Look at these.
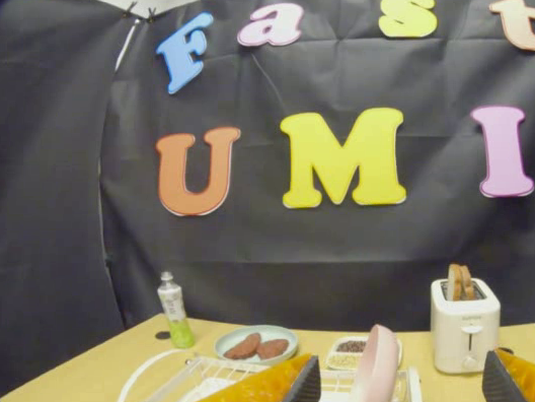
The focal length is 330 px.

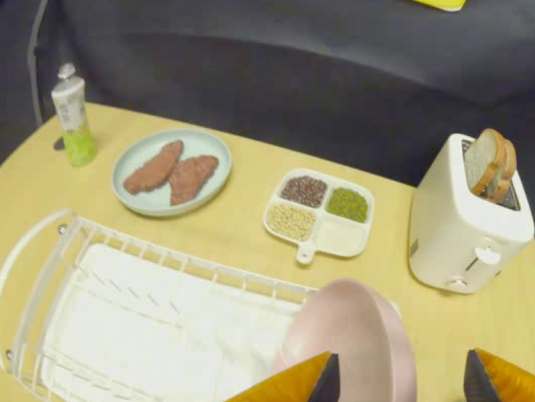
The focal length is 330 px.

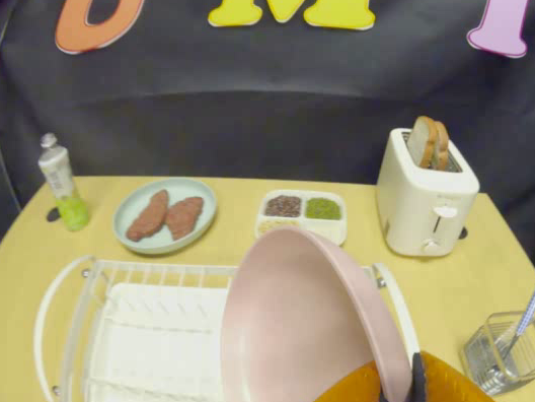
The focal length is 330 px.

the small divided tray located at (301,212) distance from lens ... 61.9 centimetres
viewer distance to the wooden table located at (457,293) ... 43.0 centimetres
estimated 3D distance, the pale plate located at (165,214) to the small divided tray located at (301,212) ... 27.8 centimetres
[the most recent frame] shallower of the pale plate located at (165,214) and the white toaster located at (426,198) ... The white toaster
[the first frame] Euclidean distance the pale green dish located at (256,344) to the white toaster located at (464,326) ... 47.2 centimetres
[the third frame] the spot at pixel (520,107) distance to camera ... 60.4 centimetres
